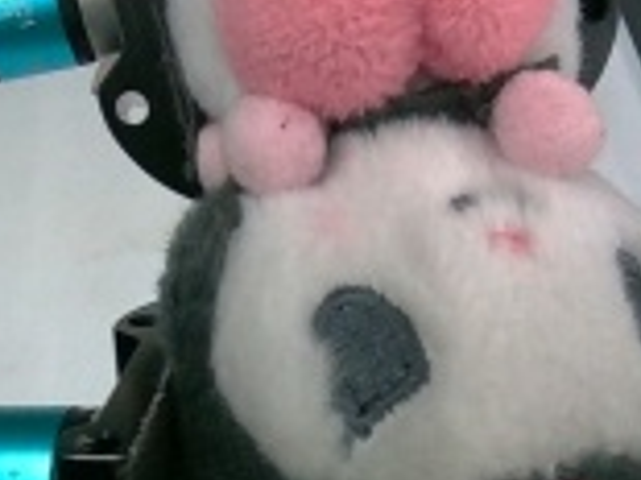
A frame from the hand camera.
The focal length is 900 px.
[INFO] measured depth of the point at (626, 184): 28.7 centimeters.
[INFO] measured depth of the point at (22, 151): 28.4 centimeters.
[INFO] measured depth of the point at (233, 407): 6.2 centimeters.
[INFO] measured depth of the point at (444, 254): 6.3 centimeters.
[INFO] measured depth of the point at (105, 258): 26.5 centimeters.
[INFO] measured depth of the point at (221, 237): 6.9 centimeters.
